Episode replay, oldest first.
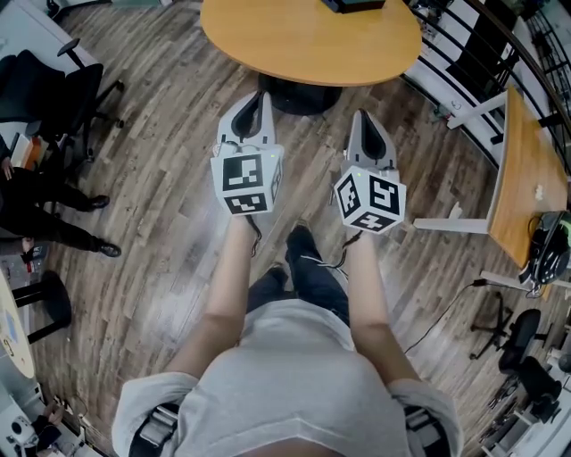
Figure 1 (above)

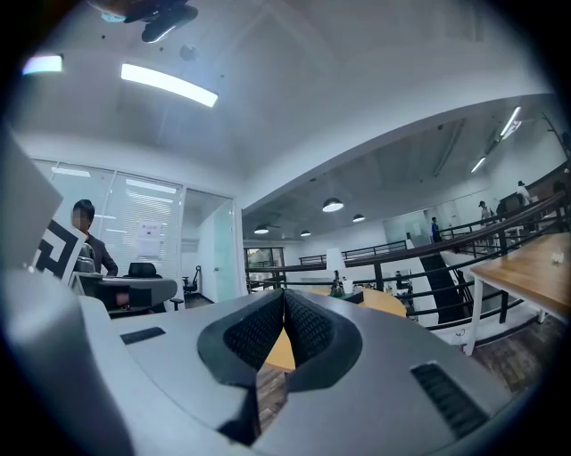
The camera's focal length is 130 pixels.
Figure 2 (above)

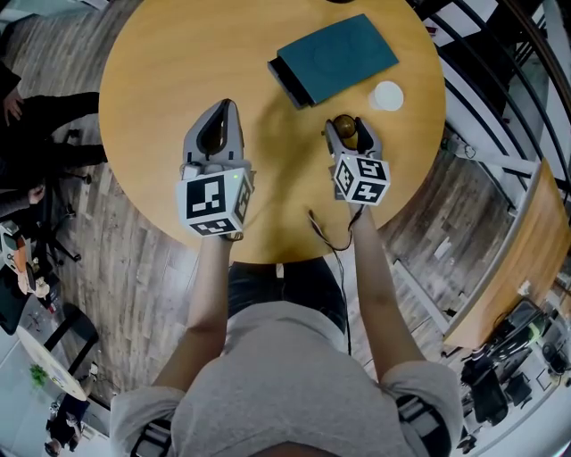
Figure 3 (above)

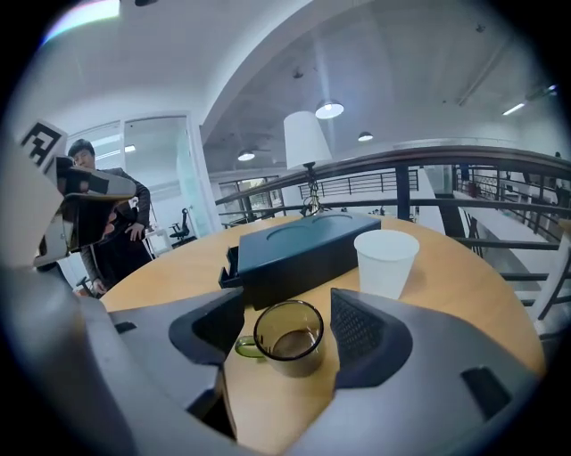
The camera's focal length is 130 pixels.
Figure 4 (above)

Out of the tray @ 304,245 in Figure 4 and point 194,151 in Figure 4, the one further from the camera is point 194,151 in Figure 4.
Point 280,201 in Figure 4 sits 6.71 m from the camera.
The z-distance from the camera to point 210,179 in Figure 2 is 2.18 m.
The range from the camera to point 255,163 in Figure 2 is 2.55 m.
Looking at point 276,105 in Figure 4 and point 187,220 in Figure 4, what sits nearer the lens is point 276,105 in Figure 4.
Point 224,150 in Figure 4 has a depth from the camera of 4.30 m.
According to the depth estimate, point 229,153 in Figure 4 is 4.42 m from the camera.
